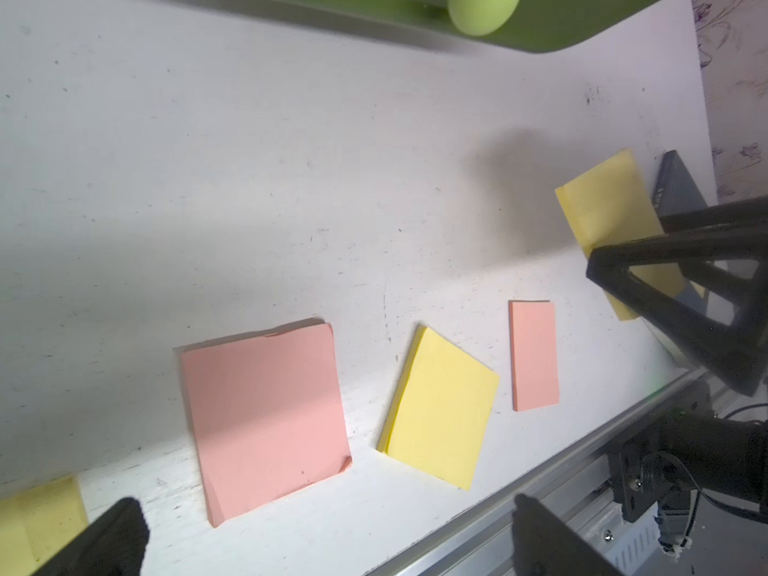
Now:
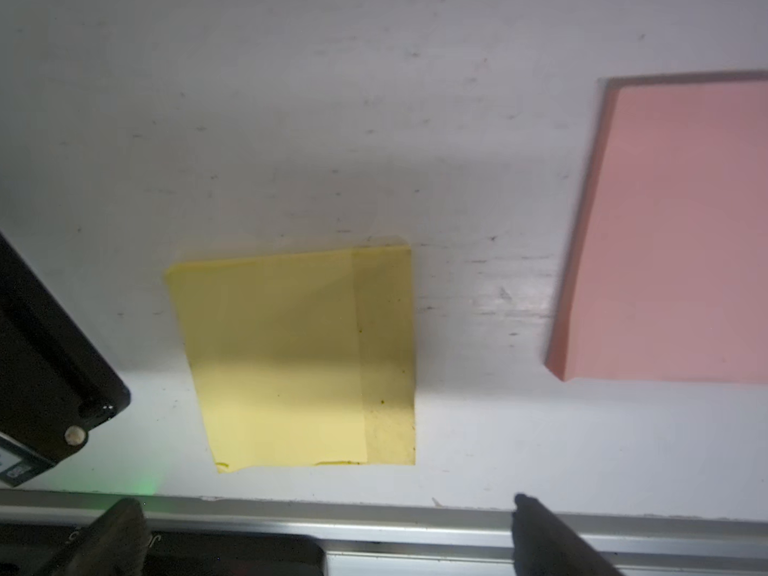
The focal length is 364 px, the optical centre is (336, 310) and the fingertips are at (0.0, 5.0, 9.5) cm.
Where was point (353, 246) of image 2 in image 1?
[20, 490]
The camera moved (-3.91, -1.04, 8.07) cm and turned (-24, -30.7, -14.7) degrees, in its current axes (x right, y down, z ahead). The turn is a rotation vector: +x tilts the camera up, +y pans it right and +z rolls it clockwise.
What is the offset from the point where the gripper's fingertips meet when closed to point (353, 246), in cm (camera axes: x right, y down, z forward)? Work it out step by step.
Match in image 1: (20, 490)
Lens distortion: small
Without the rotation = (20, 490) rotated by (24, 30.7, 14.7) degrees = (272, 263)
Shift in x = 272 - 353 = -81 px
Pixels from centre = 272 - 336 = -64 px
Depth = (focal length * move right - pixels from centre * move ahead) / shift = (364 * (-3.91) - (-64) * 8.07) / (-81) = (-1423.24 - (-516.48)) / (-81) = -906.76 / (-81) = 11.2 cm
Right of the camera = (x - centre x) * depth / focal length = (353 - 336) * 11.2 / 364 = 0.5 cm
Down from the camera = (y - centre y) * depth / focal length = (246 - 310) * 11.2 / 364 = -2.0 cm
From the fingertips = (right, down, depth) - fingertips = (0.5, -2.0, 11.2) - (0.0, 5.0, 9.5) = (0.5, -7.0, 1.7) cm
Is that point where the fingertips would close? no
